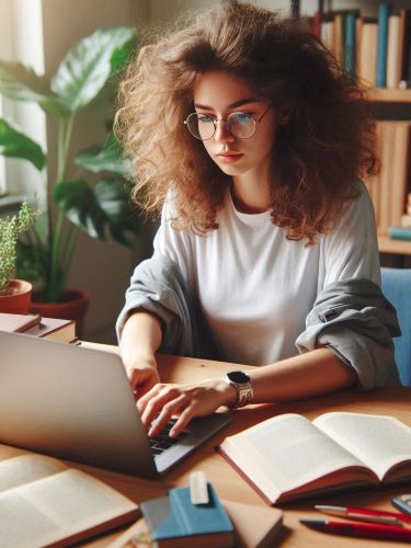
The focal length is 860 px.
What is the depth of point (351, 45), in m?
2.658
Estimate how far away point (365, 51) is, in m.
2.656
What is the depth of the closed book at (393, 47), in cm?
262.5
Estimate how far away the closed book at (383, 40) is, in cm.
263.1
